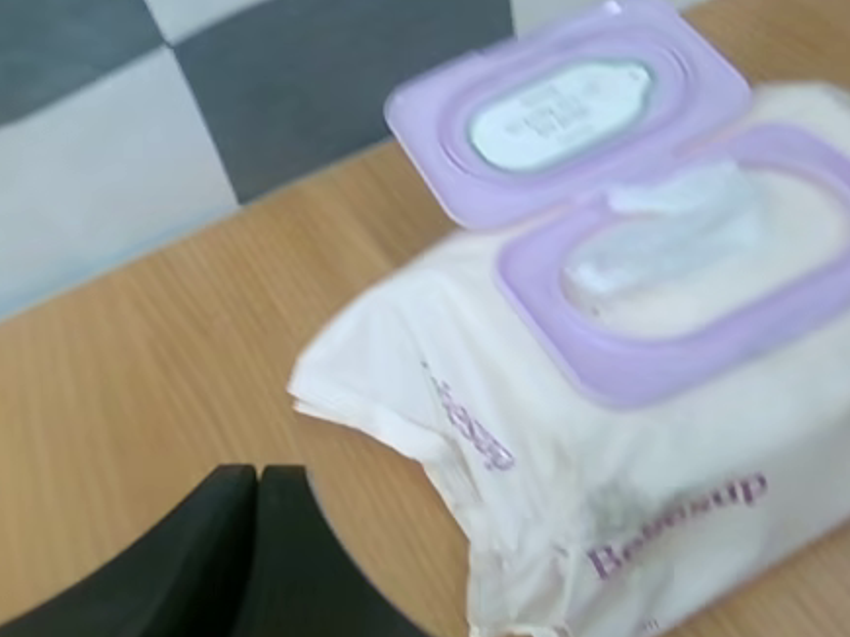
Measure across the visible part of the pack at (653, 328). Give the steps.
True size ≈ 19.0 cm
Endpoints: (479, 53), (794, 552)
Size in pixels = √((794 - 479)² + (552 - 53)²) = 590 px
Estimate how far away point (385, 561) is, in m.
0.261
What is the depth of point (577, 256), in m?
0.218
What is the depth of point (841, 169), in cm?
22.1
